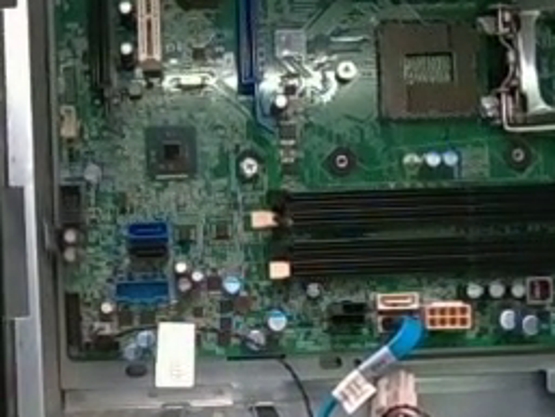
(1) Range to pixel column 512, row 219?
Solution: 0.364 m
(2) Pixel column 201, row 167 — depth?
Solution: 0.362 m
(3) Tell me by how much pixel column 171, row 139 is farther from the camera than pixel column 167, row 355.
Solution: 0.066 m
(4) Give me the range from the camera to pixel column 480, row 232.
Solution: 0.364 m
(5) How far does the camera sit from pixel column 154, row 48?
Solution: 0.359 m
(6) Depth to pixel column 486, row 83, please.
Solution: 0.375 m
